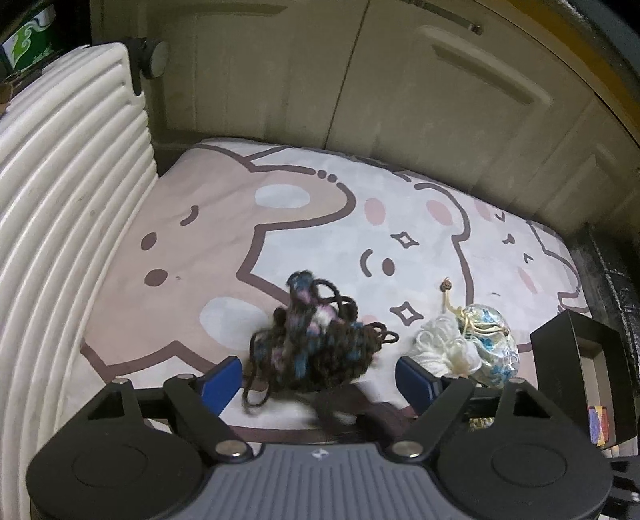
Question: What distance is there between the white fluffy ball at pixel (444, 347) and pixel (141, 210)? Don't guess: give "unknown" if it isn't shown.
Answer: About 35.2 centimeters.

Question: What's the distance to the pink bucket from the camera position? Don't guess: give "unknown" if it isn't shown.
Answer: unknown

